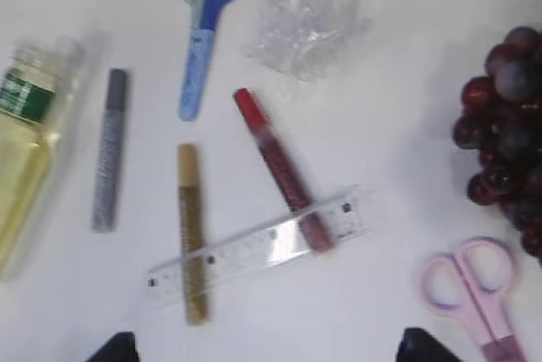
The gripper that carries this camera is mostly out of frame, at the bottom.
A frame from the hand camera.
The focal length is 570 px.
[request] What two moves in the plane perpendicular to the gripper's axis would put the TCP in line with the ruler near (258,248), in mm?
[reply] right by 1 mm, down by 93 mm
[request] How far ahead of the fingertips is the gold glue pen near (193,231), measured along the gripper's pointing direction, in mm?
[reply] 261 mm
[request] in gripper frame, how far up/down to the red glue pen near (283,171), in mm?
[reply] down by 45 mm
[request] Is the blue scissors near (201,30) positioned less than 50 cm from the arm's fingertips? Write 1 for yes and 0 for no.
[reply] 1
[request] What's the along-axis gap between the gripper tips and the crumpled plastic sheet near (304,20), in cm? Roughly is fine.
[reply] 31 cm
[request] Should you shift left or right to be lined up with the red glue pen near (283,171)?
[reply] right
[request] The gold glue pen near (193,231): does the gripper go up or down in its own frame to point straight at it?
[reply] down
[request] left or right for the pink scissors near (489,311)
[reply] right
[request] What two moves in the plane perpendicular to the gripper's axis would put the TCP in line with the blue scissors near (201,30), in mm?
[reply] left by 39 mm, up by 32 mm
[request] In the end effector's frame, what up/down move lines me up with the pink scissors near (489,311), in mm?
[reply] down by 93 mm
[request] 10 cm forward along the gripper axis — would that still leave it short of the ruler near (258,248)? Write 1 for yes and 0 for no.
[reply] 1
